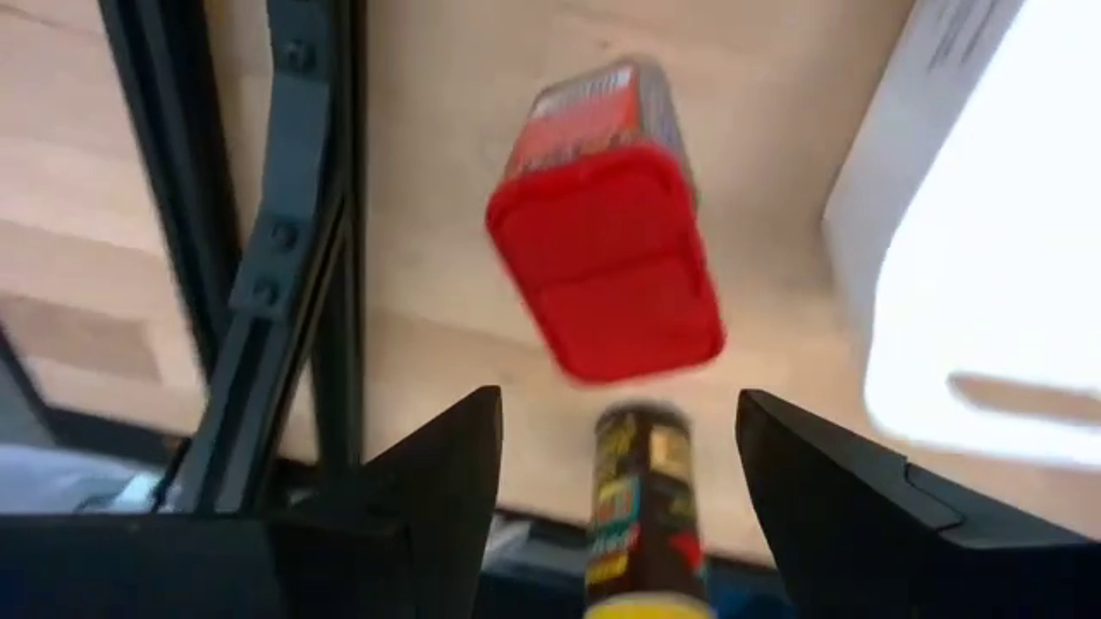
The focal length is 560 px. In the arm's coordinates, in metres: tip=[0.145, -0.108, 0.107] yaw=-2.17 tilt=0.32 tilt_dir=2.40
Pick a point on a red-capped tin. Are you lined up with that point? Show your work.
Red-capped tin: pixel (606, 232)
Spot straight below the gripper: (603, 299)
Error right in the image ≈ -0.001 m
Error up in the image ≈ 0.019 m
Image right, in the arm's axes = (cos(yaw), sin(yaw)) = (cos(-2.17), sin(-2.17)) = (-0.564, -0.826)
Image up, in the arm's axes = (-sin(yaw), cos(yaw)) = (0.826, -0.564)
Move = error right × image right + error up × image up = -0.001 × (-0.564, -0.826) + 0.019 × (0.826, -0.564) = (0.016, -0.010) m
New position = tip + move = (0.145, -0.108) + (0.016, -0.010) = (0.161, -0.118) m
Distance to move = √(0.016² + (-0.010)²) = 0.019 m
Lined up (within 0.02 m)? 0.019 < 0.02, so yes
